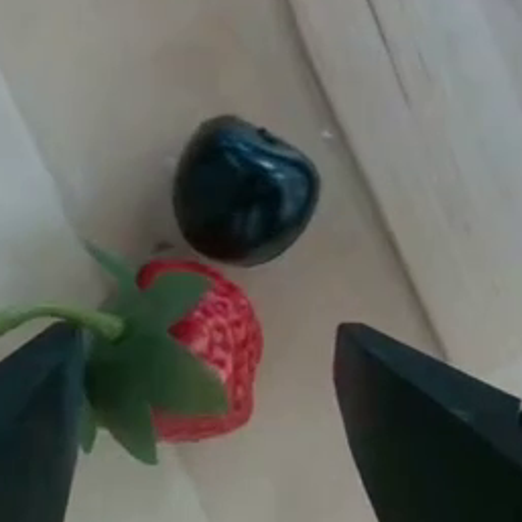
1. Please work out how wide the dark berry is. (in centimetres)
2.4 cm
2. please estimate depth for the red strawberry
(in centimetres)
11.0 cm
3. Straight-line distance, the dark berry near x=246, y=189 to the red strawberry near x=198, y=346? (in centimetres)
2.7 cm
